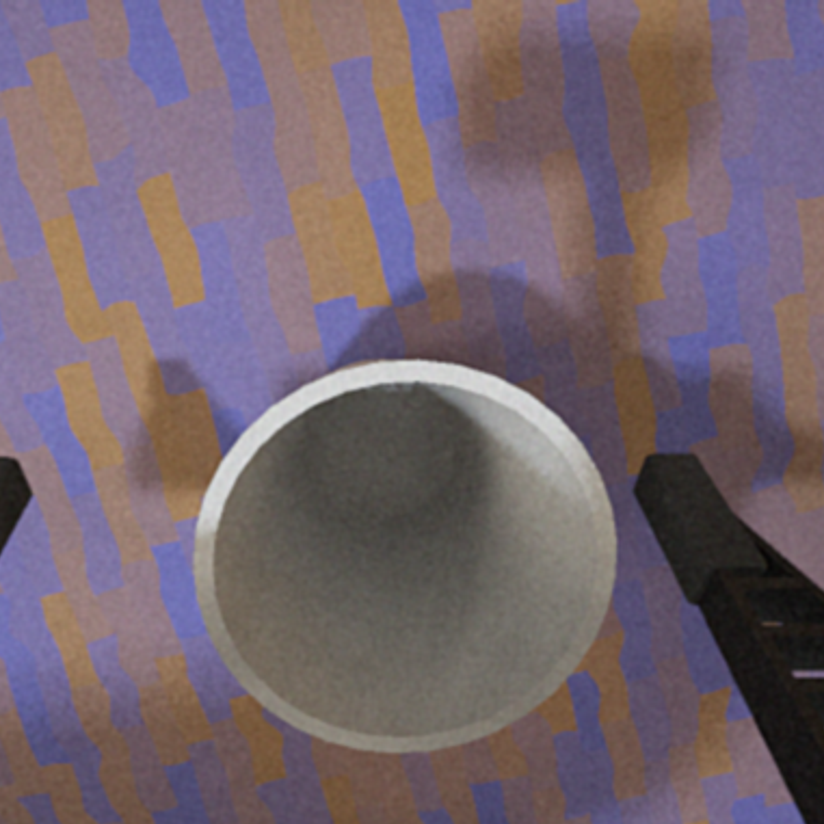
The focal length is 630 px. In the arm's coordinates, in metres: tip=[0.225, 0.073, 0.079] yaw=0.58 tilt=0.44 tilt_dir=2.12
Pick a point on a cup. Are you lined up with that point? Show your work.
Cup: at (405, 556)
Going straight down, the gripper lands at: (334, 411)
Gap right in the image ≈ 0.017 m
Gap up in the image ≈ -0.032 m
Image right, in the arm's axes = (cos(yaw), sin(yaw)) = (cos(0.58), sin(0.58)) = (0.836, 0.548)
Image up, in the arm's axes = (-sin(yaw), cos(yaw)) = (-0.548, 0.836)
Move = gap right · image right + gap up · image up = 0.017 · (0.836, 0.548) + (-0.032) · (-0.548, 0.836) = (0.032, -0.017) m
New position = tip + move = (0.225, 0.073) + (0.032, -0.017) = (0.257, 0.056) m
Distance to move = √(0.032² + (-0.017)²) = 0.036 m
Lined up (within 0.02 m)? 0.036 ≥ 0.02, so no
